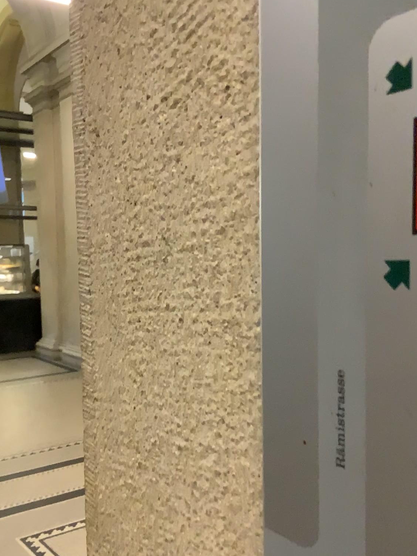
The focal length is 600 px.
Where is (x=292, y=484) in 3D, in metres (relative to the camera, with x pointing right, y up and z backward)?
(0.04, -0.09, -0.25)

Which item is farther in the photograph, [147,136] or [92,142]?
[92,142]

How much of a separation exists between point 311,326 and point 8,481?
14.4 feet

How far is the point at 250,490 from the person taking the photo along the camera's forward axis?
11.6 inches

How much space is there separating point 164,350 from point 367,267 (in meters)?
0.16

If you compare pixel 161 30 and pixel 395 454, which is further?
pixel 161 30

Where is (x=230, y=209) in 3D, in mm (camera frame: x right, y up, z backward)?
(11, 34, -294)

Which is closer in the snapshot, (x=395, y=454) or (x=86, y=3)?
(x=395, y=454)

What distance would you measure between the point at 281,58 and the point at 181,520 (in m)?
0.25

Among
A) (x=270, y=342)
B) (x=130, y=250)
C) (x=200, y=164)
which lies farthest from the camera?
(x=130, y=250)

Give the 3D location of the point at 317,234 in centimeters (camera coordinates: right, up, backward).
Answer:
(4, 2, -24)

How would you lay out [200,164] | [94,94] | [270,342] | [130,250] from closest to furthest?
1. [270,342]
2. [200,164]
3. [130,250]
4. [94,94]

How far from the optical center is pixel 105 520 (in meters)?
0.42

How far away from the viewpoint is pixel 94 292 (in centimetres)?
41

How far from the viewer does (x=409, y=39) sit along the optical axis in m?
0.20

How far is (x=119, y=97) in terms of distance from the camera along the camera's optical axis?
37 cm

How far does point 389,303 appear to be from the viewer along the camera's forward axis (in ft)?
0.69

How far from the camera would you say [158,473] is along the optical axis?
0.36 meters

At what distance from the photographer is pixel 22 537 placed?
3375mm

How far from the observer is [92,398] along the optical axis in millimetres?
413

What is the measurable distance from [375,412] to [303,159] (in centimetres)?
10

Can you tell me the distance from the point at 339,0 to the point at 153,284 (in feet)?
0.61

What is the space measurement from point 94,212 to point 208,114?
0.44 ft
